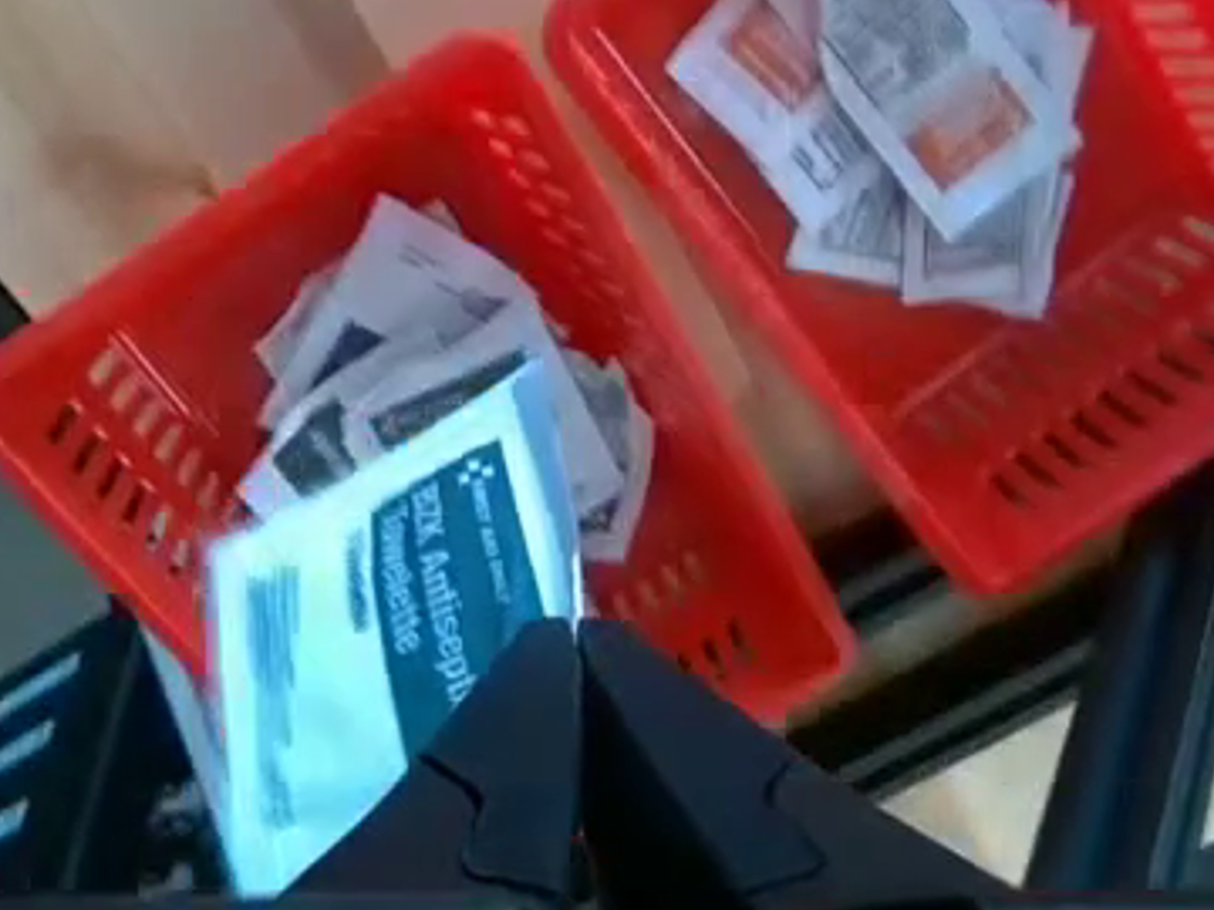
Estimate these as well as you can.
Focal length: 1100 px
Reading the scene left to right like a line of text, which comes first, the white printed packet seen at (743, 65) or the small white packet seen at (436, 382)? The small white packet.
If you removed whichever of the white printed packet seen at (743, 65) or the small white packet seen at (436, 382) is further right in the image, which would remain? The small white packet.
